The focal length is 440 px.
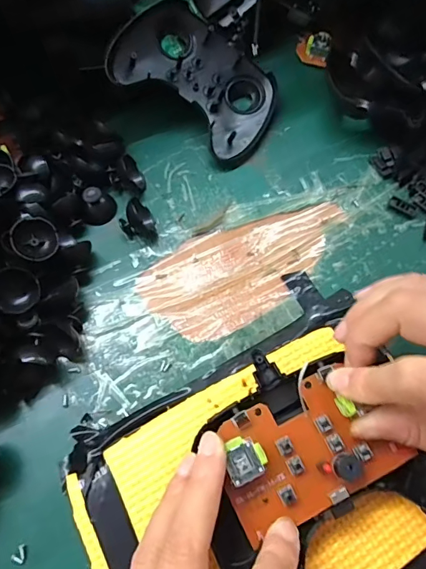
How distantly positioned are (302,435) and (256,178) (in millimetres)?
191

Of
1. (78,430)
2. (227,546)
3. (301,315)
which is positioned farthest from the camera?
(301,315)

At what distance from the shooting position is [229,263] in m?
0.30

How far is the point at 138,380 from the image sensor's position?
0.26m

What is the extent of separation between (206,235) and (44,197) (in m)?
0.11

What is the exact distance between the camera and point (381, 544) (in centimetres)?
21.3

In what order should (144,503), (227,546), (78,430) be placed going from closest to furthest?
(227,546)
(144,503)
(78,430)

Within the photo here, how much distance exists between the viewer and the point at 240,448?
0.20 m

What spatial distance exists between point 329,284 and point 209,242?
8.6 cm

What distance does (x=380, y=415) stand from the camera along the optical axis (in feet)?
0.67

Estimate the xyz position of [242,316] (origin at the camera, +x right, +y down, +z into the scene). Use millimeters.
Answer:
(19, 20, 281)

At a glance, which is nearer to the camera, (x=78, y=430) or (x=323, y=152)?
(x=78, y=430)

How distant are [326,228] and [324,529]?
0.19 meters

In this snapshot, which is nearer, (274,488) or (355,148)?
(274,488)

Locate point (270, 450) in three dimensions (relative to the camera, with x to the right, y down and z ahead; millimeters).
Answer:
(28, 82, 215)

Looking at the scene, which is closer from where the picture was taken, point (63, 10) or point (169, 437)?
point (169, 437)

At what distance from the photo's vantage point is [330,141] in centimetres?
34.4

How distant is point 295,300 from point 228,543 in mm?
145

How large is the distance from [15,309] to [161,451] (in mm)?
118

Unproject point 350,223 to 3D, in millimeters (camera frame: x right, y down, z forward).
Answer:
(97, -43, 311)

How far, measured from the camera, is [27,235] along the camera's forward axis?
10.73 inches

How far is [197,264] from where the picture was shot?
11.77 inches

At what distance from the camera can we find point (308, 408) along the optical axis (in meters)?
0.22
